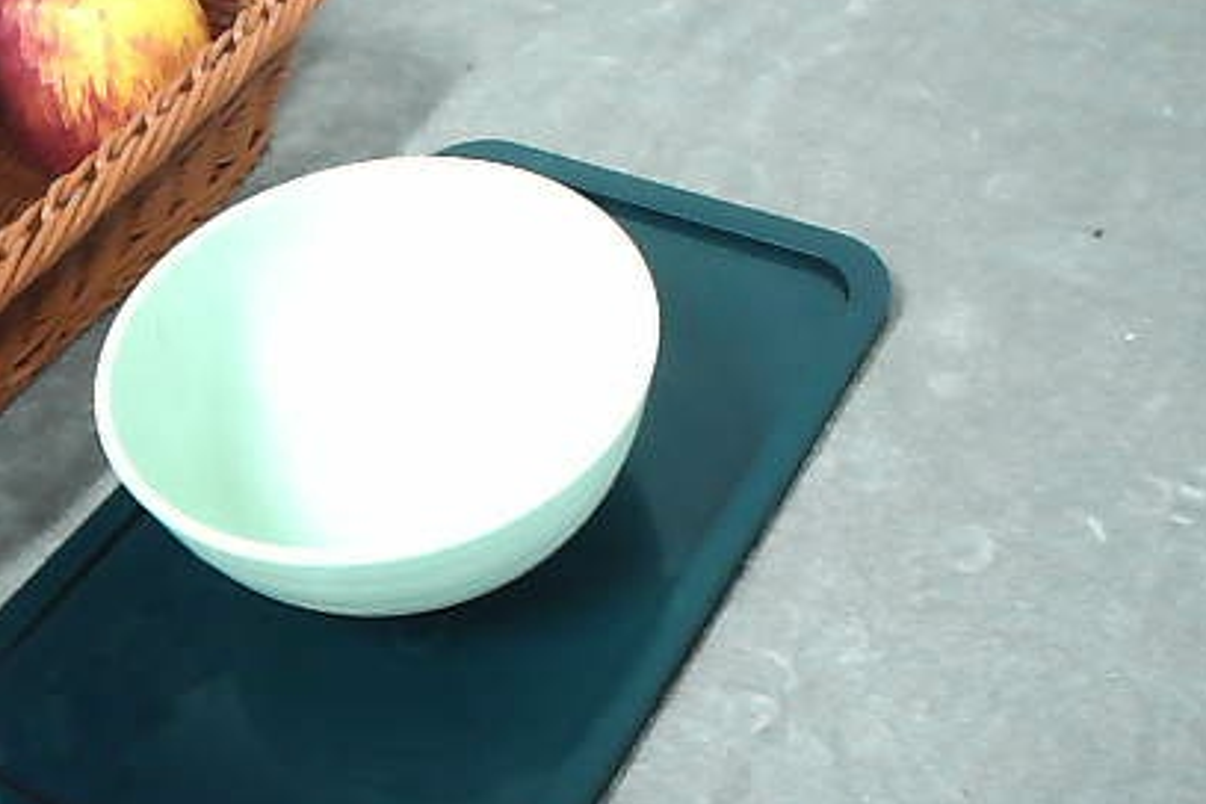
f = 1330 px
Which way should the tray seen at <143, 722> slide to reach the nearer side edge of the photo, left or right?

left

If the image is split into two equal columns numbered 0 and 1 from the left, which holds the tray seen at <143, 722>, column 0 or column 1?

column 0

